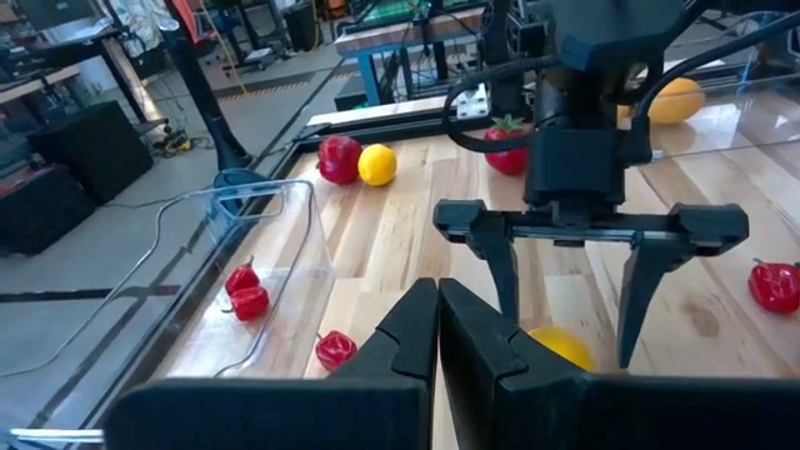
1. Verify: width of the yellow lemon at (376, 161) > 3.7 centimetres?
Yep.
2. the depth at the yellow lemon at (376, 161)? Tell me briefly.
Measured from the camera, the yellow lemon at (376, 161) is 54.8 centimetres away.
